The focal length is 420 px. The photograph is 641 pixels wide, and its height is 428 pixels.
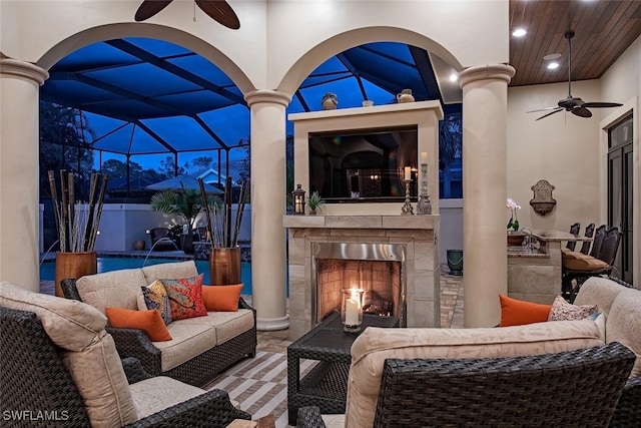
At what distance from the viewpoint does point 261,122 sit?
4.68 meters

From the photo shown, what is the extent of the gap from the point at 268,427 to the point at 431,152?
328 centimetres

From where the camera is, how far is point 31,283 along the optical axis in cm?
396

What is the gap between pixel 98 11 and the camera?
4035 mm

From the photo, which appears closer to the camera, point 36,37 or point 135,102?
point 36,37

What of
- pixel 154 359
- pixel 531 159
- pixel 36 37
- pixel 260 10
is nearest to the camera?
pixel 154 359

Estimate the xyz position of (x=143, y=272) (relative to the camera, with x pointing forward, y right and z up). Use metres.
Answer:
(3.33, -1.41, -0.46)

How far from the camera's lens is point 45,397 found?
1.38 m

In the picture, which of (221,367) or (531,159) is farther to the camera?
(531,159)

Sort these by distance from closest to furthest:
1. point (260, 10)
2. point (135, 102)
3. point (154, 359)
1. point (154, 359)
2. point (260, 10)
3. point (135, 102)

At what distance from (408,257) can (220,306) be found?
1814 millimetres

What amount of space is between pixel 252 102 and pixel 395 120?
5.29ft

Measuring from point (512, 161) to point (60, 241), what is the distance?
295 inches

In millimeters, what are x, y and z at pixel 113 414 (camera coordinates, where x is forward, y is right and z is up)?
(1454, -719, -697)

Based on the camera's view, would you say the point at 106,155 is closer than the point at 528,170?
No

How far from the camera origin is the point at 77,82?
9781 mm

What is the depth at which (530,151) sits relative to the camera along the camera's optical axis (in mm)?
7906

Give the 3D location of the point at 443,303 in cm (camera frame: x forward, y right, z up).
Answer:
(601, 176, -128)

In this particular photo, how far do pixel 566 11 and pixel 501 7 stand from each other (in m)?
1.57

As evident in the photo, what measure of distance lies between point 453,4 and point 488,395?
4.07m

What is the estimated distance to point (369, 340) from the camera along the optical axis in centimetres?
108

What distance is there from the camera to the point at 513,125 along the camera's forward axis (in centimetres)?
801

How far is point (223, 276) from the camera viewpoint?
14.9ft
